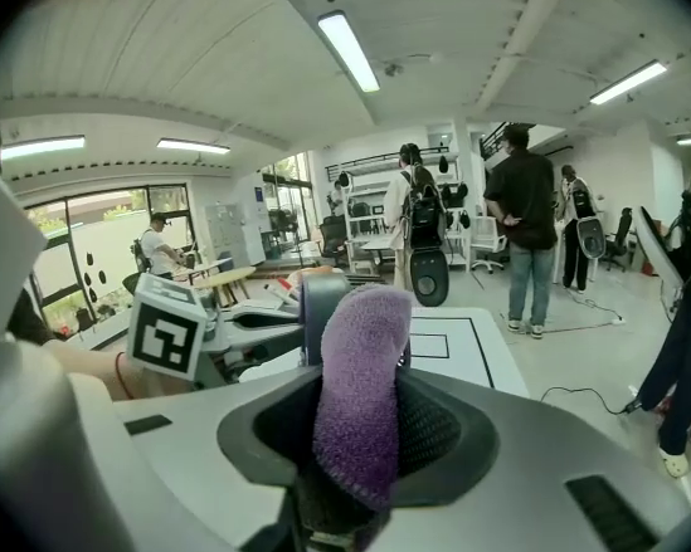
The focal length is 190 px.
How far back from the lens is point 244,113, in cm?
215.8 centimeters
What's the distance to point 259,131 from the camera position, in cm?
281.1 centimeters
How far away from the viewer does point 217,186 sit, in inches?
157.4 inches
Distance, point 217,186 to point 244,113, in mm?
2487 millimeters
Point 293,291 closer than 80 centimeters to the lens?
yep
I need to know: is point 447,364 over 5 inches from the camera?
yep
